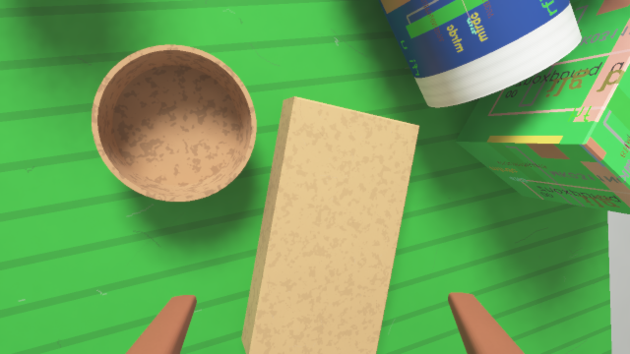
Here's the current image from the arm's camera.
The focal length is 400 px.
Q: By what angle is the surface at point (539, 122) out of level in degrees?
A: 90
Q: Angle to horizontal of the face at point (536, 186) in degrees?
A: 90
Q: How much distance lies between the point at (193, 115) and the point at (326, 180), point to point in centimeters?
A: 6
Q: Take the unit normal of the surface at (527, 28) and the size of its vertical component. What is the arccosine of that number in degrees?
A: 18
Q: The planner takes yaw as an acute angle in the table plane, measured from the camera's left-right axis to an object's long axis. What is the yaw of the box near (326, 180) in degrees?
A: 79
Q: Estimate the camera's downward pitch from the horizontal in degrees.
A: 70
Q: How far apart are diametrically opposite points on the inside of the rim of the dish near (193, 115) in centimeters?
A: 5
